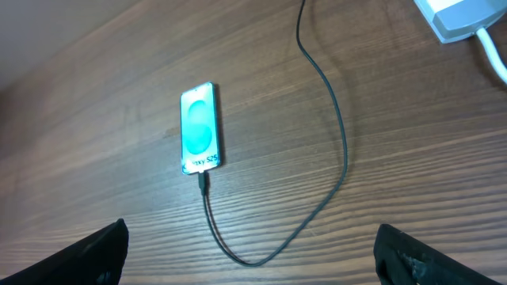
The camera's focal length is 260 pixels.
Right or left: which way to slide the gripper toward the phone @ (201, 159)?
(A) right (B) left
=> (B)
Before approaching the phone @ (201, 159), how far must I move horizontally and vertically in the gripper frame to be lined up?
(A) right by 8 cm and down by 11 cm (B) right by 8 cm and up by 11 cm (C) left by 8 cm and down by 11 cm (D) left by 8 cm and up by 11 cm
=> (C)
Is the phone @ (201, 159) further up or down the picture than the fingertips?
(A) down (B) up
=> (B)
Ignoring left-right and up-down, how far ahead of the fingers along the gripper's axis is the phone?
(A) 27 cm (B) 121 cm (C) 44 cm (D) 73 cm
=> (A)
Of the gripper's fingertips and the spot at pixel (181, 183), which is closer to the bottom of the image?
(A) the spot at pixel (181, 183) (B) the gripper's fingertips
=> (B)
